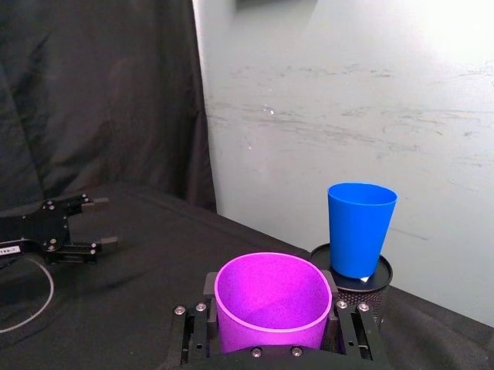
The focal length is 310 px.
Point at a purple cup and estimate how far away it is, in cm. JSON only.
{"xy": [273, 296], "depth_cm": 16.5}
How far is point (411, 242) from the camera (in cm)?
66.4
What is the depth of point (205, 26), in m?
0.92
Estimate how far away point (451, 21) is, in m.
0.51
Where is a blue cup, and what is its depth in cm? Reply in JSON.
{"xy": [360, 207], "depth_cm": 26.3}
